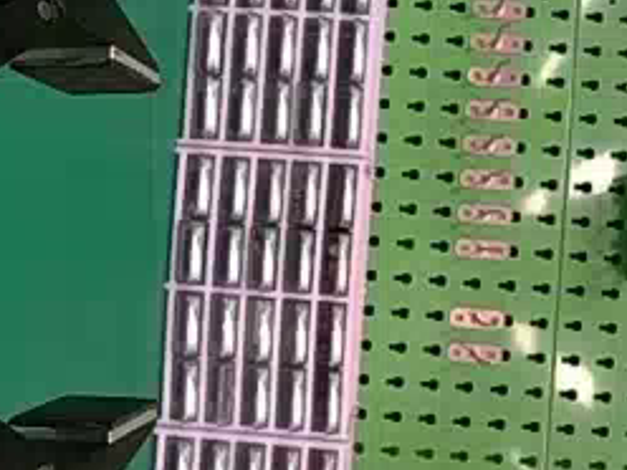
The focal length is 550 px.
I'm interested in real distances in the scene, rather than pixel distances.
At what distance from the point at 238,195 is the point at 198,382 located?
224mm

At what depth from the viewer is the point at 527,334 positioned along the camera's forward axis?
0.740 metres

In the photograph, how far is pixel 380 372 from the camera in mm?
777

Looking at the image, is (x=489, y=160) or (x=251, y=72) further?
(x=489, y=160)

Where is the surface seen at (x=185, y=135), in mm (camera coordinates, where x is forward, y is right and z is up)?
(677, -147, 118)

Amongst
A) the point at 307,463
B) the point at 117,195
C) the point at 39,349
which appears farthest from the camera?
the point at 307,463

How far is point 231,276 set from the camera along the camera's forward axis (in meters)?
0.660

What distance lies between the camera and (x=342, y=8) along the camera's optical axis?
651 mm

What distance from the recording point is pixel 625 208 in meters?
0.716

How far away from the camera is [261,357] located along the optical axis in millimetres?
653

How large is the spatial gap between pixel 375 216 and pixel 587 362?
369 millimetres

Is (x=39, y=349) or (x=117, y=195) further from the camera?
(x=117, y=195)

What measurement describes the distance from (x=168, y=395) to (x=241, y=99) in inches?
14.10

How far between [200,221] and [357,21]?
29.9cm

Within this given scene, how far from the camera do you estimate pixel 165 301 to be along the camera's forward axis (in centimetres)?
67.2

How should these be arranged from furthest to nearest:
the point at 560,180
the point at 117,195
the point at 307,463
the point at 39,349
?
the point at 560,180 → the point at 307,463 → the point at 117,195 → the point at 39,349

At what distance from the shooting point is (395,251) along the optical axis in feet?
2.551

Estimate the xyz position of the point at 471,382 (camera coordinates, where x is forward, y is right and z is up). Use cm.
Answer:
(76.1, 22.8, -21.4)

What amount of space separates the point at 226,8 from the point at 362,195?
10.75 inches

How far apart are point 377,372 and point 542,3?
1.922ft

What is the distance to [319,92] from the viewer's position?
644 millimetres

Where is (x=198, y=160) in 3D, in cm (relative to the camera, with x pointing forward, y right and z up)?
(67.1, -13.1, 8.7)

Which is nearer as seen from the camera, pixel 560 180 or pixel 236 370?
pixel 236 370
